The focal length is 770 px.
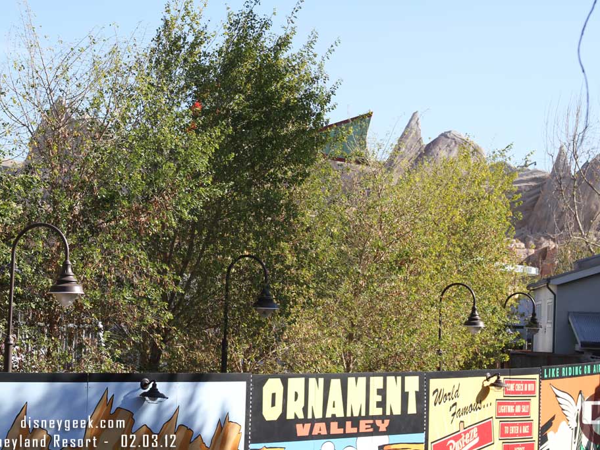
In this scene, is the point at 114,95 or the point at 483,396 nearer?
the point at 483,396

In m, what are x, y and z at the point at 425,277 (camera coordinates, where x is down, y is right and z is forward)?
(1.66, 4.02, 24.66)

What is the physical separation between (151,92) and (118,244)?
4.14 m

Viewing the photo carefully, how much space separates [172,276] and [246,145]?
21.1ft

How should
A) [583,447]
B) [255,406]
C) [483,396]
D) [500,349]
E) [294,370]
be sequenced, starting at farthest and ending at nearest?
[500,349]
[294,370]
[583,447]
[483,396]
[255,406]

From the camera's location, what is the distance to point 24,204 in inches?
652

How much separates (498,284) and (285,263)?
13095 millimetres

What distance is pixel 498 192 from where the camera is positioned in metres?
37.3

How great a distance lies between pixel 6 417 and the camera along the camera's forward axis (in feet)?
29.3

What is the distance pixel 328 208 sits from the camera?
78.0 feet

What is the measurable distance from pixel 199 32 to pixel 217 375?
1578 centimetres

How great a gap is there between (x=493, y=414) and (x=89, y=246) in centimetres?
911

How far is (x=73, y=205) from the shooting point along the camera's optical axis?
661 inches

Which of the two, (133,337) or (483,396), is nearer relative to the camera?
(483,396)

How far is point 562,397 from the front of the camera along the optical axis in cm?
1614

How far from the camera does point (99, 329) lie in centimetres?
1758

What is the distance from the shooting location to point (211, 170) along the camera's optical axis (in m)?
22.3

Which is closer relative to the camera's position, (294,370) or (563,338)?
(294,370)

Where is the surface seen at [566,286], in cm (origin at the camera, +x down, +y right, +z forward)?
(297, 1289, 3732)

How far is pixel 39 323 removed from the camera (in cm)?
1715

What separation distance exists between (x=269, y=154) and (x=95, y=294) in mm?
8828

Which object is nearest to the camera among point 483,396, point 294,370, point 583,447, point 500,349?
point 483,396

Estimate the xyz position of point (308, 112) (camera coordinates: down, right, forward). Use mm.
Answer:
(-3536, 271, 24389)
